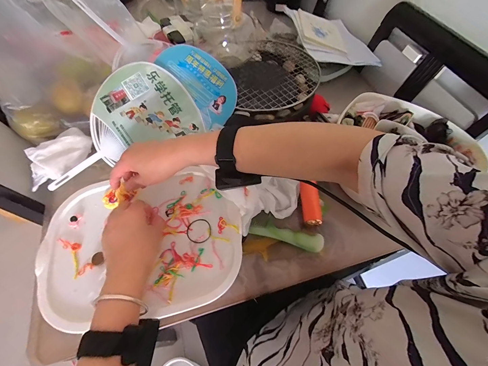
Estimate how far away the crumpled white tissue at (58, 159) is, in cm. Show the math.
Opposite edges: (31, 170), (92, 141)
True size ≈ 13.2 cm
Size in pixels = √((92 - 31)² + (170 - 141)²) = 68 px
Focal length ≈ 240 px
Distance from the camera = focal length · true size / size in pixels = 240 · 13.2 / 68 = 46.6 cm
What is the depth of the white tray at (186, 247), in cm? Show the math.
Opposite edges: (34, 270), (242, 230)
True size ≈ 34.1 cm
Size in pixels = √((242 - 34)² + (270 - 230)²) = 212 px
Distance from the camera = focal length · true size / size in pixels = 240 · 34.1 / 212 = 38.6 cm
